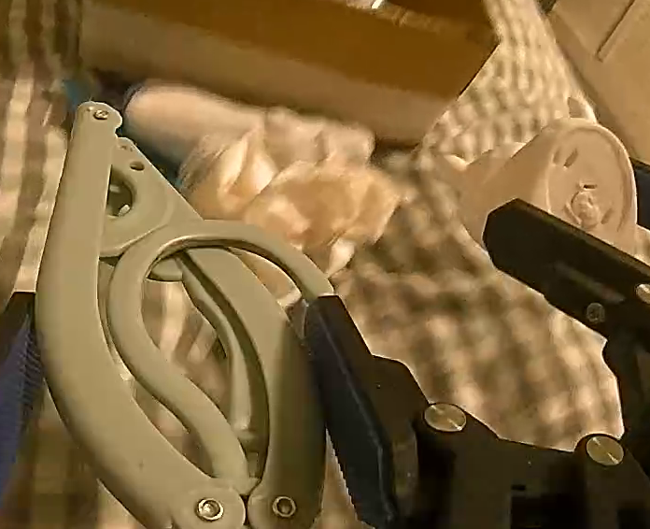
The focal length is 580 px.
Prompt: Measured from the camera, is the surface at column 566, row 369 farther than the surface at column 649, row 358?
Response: yes

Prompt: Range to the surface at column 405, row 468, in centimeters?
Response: approx. 7.9 cm

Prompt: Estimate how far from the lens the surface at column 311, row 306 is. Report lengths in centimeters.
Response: approx. 11.7 cm

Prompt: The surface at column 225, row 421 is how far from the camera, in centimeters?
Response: approx. 9.9 cm

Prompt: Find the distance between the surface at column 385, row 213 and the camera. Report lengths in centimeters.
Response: approx. 26.3 cm

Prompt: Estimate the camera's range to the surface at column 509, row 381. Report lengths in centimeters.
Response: approx. 25.0 cm

